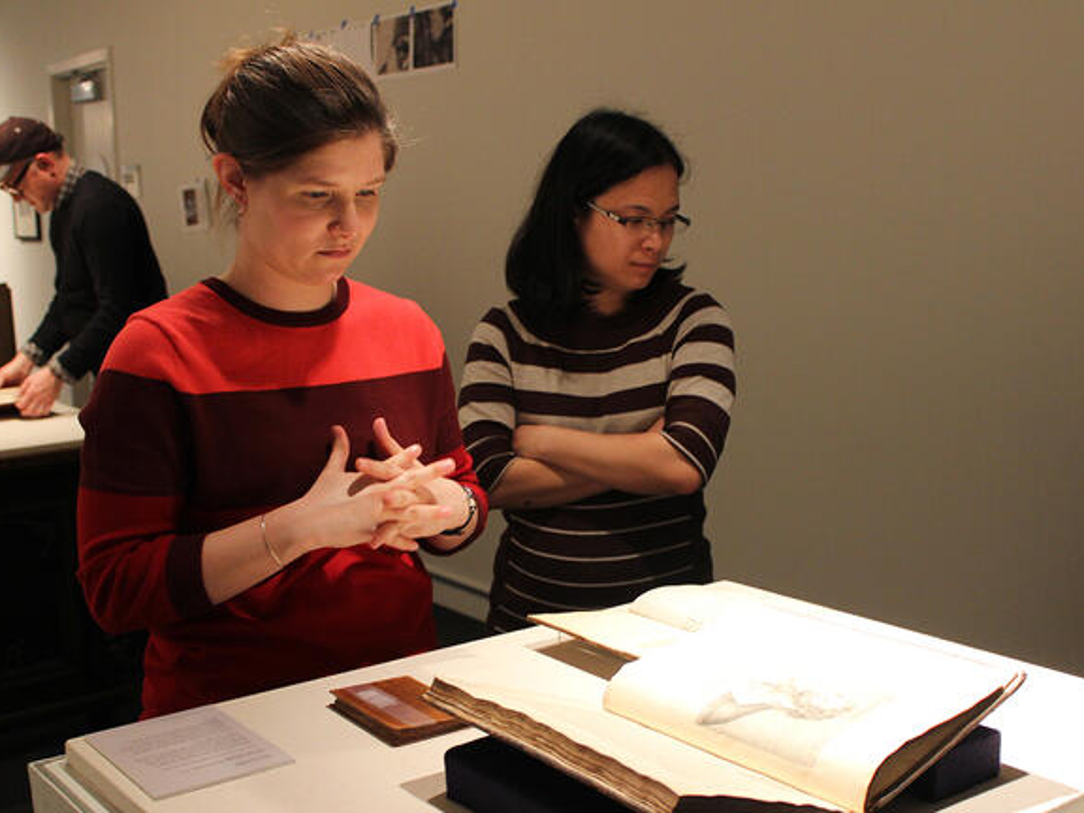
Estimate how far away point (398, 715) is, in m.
1.017
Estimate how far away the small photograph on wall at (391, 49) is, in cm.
419.5
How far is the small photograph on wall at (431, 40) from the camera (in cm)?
400.8
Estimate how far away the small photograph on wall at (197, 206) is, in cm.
559.0
